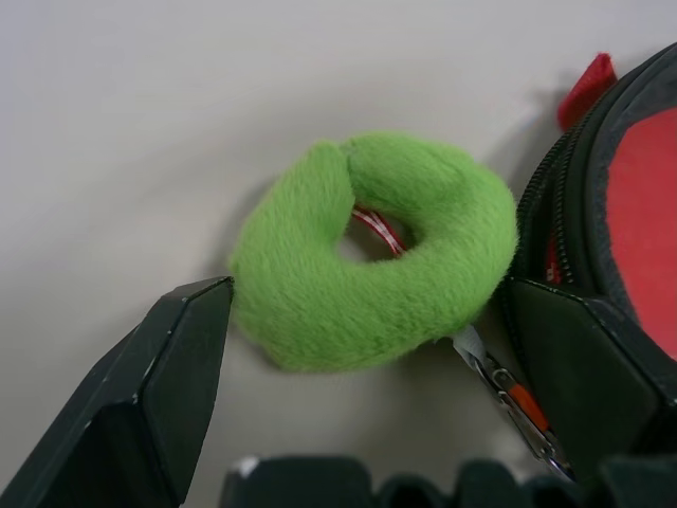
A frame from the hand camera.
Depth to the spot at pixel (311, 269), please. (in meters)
Approximately 0.089 m.
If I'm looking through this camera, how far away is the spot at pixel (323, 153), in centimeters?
Approximately 10.1 cm.
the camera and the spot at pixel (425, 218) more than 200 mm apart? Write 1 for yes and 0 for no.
0
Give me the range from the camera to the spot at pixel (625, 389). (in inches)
Estimated at 2.5 in.
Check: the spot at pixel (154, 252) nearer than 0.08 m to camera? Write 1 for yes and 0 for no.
0
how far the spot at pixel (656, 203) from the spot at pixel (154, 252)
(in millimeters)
Roughly 136 mm.
